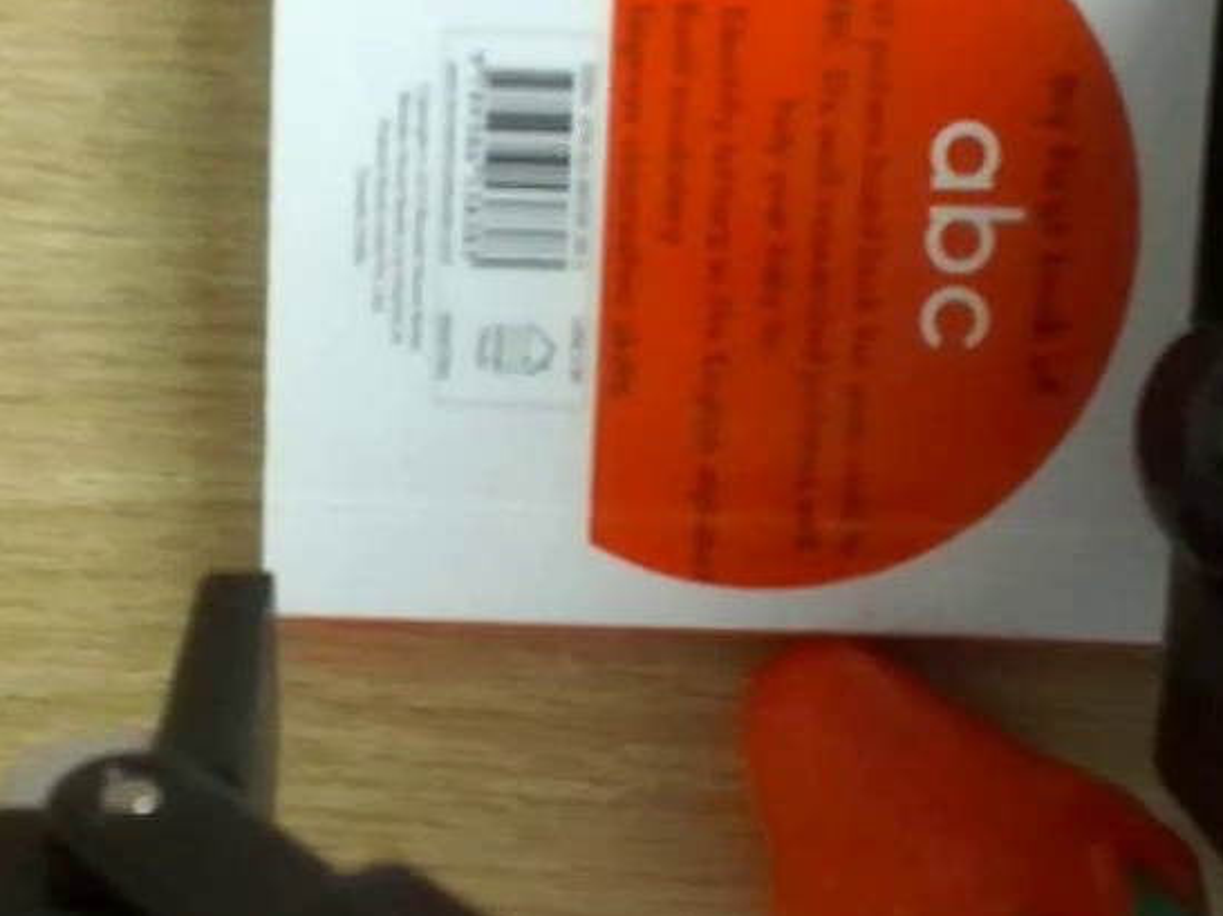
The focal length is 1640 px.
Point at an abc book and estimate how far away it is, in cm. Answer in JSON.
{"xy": [755, 202], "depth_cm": 17.6}
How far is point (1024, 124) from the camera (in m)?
0.176
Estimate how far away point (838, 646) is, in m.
0.183
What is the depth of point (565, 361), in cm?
17.8
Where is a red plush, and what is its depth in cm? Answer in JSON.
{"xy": [921, 843], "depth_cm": 16.1}
